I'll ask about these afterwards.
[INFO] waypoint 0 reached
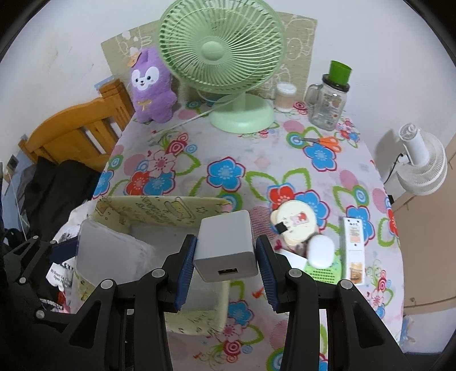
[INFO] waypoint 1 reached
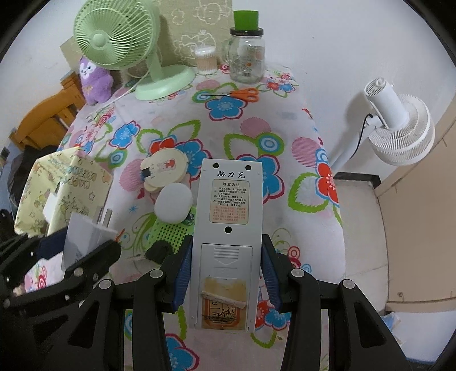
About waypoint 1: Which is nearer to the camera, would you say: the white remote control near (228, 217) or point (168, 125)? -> The white remote control near (228, 217).
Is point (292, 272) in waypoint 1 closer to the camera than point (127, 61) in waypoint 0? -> Yes.
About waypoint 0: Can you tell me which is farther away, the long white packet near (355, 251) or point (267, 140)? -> Point (267, 140).
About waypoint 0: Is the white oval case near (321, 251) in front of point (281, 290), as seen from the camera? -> No.
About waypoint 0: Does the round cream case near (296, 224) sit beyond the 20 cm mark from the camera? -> Yes.
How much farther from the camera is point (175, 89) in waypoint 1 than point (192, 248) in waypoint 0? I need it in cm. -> 25.5 cm.
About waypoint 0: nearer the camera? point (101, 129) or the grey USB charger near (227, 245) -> The grey USB charger near (227, 245).
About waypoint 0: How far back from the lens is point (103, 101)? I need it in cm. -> 40.5 cm.
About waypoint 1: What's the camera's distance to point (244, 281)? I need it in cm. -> 9.8 cm.
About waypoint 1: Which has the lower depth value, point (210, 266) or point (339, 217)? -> Point (210, 266).
